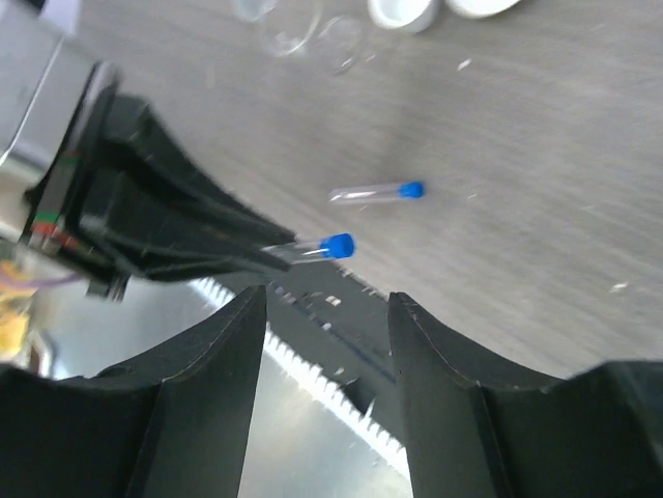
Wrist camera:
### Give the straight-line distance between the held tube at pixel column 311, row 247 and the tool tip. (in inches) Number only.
2.9

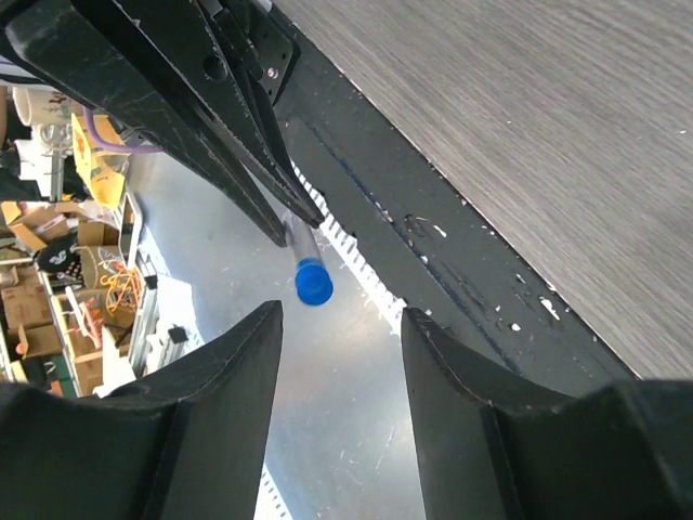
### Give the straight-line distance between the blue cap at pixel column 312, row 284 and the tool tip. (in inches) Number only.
0.6

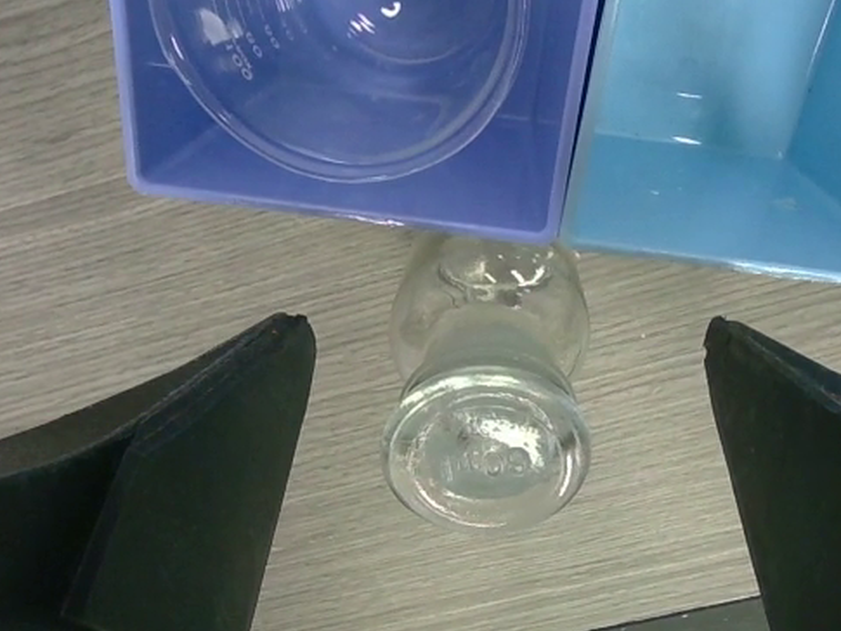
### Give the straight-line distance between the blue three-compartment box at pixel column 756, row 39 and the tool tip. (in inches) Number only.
3.9

